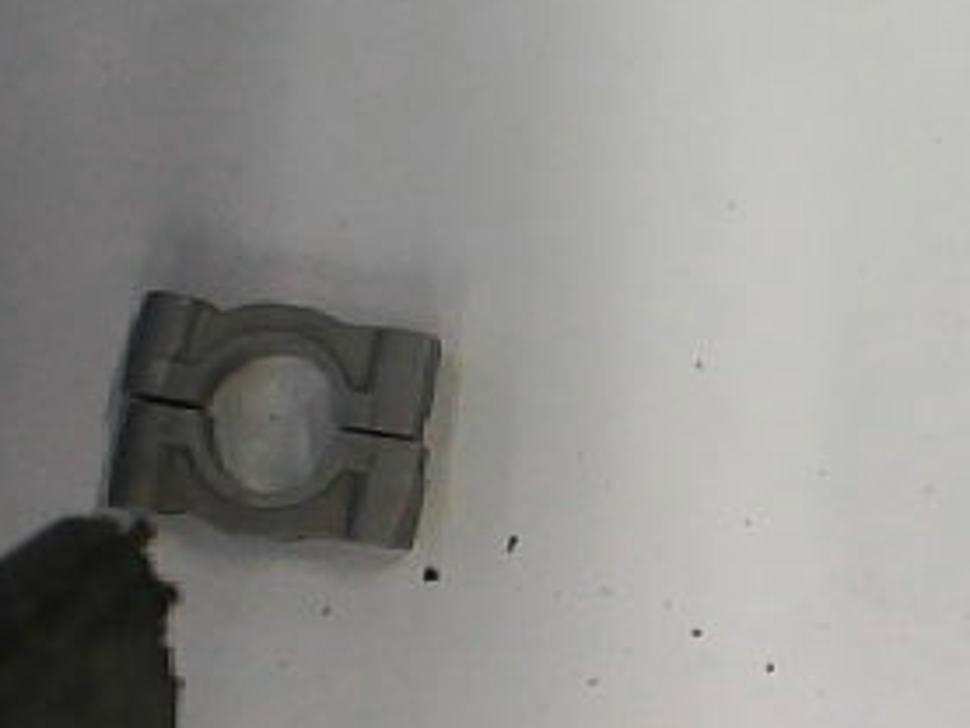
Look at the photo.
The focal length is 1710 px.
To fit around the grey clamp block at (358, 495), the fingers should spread 5 cm.
